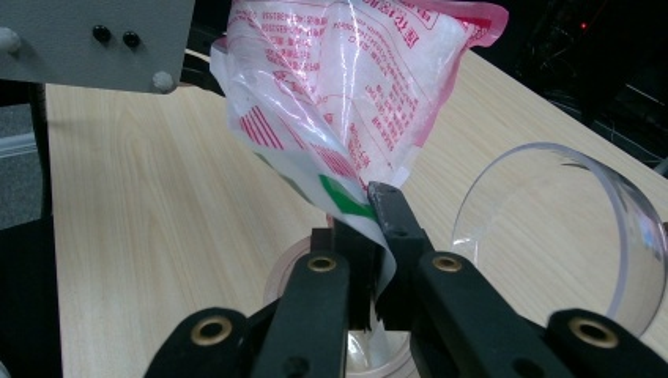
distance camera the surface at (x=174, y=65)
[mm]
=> approx. 103 millimetres
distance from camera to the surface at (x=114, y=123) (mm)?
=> approx. 353 millimetres
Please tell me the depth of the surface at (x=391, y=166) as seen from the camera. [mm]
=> approx. 142 millimetres
